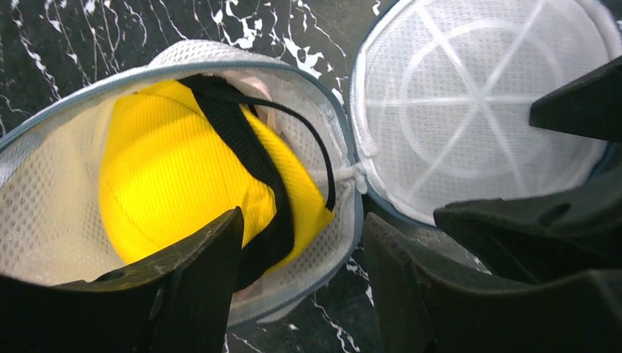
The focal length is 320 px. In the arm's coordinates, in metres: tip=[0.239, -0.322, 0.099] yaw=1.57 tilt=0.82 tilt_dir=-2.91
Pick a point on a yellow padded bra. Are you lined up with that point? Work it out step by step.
Yellow padded bra: pixel (169, 169)
Spot straight below the gripper: (301, 219)
Offset right in the picture: about -0.067 m
Offset up in the picture: about 0.023 m
Picture right, in the arm's axes = (cos(yaw), sin(yaw)) = (cos(1.57), sin(1.57)) = (0.001, 1.000)
Picture up, in the arm's axes = (-sin(yaw), cos(yaw)) = (-1.000, 0.001)
Move = offset right * picture right + offset up * picture up = -0.067 * (0.001, 1.000) + 0.023 * (-1.000, 0.001) = (-0.023, -0.067) m
New position = tip + move = (0.239, -0.322) + (-0.023, -0.067) = (0.216, -0.389) m
Distance to move = sqrt((-0.023)^2 + (-0.067)^2) = 0.071 m
Lined up (within 0.02 m)? 0.071 >= 0.02, so no
